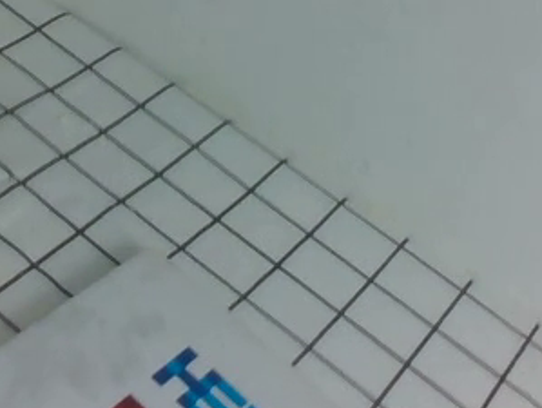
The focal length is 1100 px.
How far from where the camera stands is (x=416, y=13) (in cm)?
65.2

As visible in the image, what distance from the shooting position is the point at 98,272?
2.045ft

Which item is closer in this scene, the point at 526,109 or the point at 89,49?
the point at 526,109

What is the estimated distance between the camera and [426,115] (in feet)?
2.24

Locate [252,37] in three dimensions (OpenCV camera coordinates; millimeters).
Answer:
(-12, -109, 717)

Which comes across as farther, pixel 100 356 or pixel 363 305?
pixel 363 305

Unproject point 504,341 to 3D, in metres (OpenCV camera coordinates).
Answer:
(0.144, 0.085, 0.700)

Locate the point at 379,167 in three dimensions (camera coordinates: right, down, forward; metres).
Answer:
(0.070, -0.024, 0.718)

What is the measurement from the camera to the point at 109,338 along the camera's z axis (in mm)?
576

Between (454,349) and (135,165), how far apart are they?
0.742ft

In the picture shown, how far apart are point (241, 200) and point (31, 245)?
5.85 inches

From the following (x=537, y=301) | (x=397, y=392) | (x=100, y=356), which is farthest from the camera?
(x=537, y=301)

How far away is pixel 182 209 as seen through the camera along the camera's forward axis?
0.68m

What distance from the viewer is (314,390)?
1.976 feet

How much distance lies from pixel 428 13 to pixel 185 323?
0.753 ft

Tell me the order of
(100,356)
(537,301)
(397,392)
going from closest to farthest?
(100,356) < (397,392) < (537,301)

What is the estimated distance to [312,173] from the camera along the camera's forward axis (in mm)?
747

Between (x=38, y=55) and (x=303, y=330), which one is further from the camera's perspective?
(x=38, y=55)

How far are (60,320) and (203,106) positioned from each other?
235mm

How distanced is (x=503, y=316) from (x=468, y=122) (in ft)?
0.43

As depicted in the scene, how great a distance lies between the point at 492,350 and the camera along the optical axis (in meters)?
0.69

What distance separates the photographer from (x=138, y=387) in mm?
560

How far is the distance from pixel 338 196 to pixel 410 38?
0.422 ft
